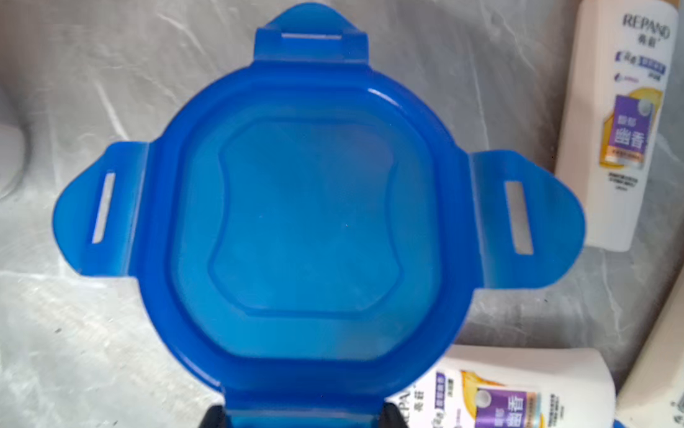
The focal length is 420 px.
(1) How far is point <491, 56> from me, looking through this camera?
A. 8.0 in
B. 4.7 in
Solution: A
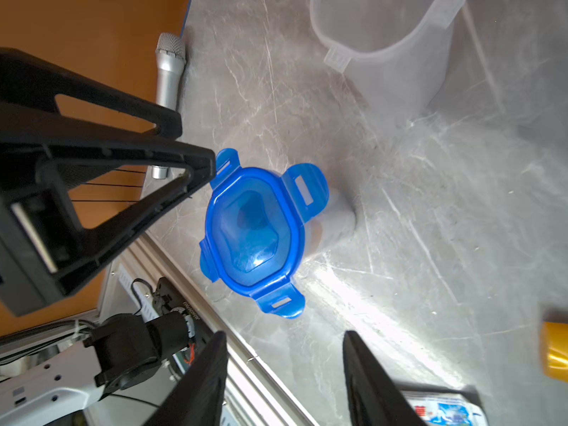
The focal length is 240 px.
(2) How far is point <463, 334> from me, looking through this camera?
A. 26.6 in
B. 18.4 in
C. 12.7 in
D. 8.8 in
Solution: D
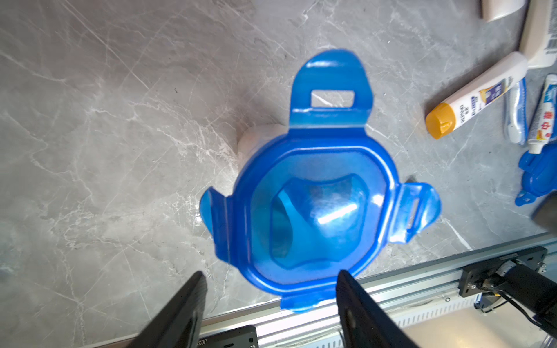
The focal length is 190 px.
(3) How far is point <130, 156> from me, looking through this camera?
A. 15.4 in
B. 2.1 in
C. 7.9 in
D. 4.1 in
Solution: C
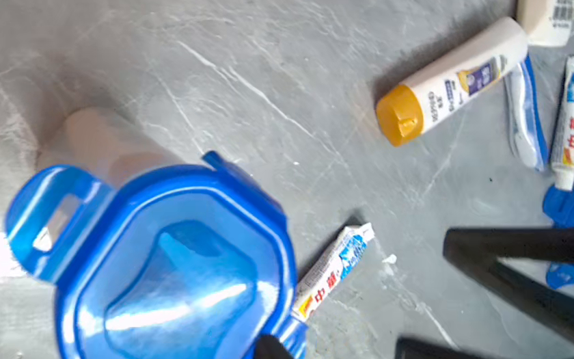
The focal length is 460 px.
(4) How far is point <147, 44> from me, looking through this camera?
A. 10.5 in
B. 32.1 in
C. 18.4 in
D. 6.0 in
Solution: A
